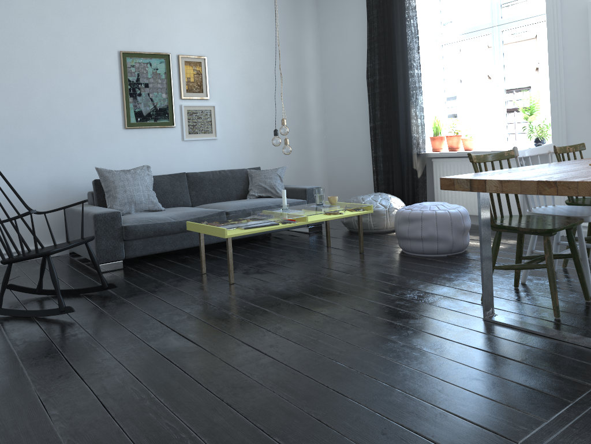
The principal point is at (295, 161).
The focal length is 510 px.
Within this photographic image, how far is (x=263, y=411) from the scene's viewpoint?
1.77m

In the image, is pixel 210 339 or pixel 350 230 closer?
pixel 210 339

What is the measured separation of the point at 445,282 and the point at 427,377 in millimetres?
1348

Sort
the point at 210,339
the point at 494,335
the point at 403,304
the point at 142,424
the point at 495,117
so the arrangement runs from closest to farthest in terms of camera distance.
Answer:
the point at 142,424 < the point at 494,335 < the point at 210,339 < the point at 403,304 < the point at 495,117

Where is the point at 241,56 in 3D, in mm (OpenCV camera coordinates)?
(-660, -1274, 6216)

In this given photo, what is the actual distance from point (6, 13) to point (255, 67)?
272 centimetres

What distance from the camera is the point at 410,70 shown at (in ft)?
18.3

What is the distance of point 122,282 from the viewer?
3712mm

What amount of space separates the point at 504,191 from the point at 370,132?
3852 mm

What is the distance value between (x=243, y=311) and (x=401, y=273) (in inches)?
47.8

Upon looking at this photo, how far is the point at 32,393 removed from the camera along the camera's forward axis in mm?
2021

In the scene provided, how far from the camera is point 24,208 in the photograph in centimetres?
477

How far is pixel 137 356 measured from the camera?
2.33 m

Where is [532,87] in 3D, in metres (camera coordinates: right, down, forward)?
(2.39, -0.75, 5.13)

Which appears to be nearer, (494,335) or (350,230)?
(494,335)

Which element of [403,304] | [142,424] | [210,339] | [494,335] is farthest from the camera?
[403,304]

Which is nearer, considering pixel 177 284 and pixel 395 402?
pixel 395 402

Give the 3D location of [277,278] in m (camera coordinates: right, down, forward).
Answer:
(-0.13, 0.82, 3.58)

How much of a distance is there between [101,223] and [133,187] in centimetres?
68

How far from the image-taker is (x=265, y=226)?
3.67 m

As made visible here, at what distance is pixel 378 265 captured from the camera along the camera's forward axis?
379 centimetres

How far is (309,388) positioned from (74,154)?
13.0ft

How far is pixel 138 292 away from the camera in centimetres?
344
